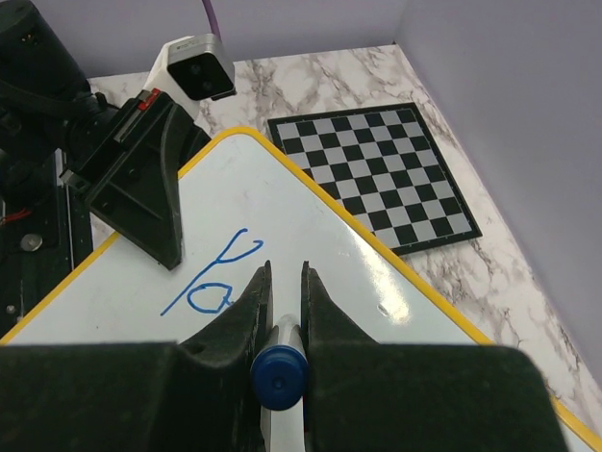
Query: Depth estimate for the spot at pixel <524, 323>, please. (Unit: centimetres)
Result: 62.2 cm
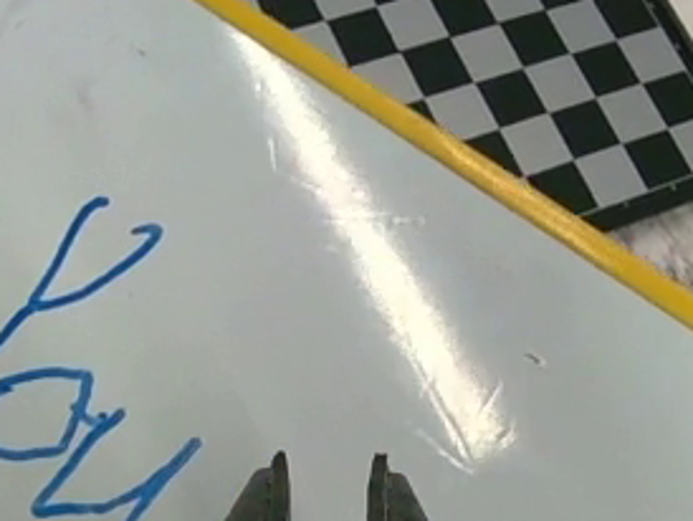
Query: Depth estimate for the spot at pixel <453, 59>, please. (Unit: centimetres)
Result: 64.6 cm
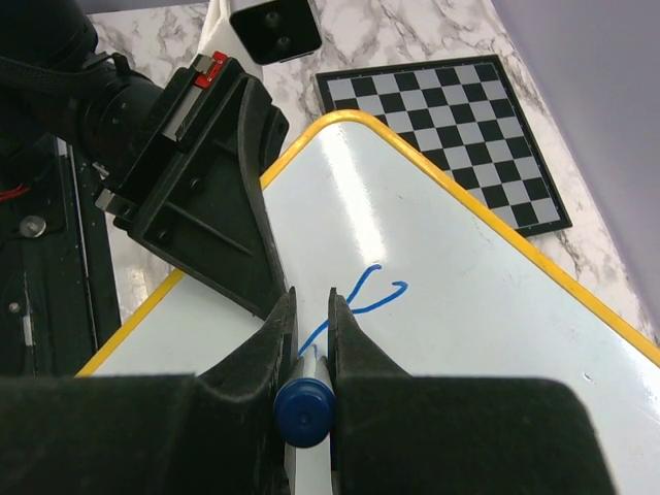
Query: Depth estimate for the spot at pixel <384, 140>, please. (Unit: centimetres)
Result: 21.1 cm
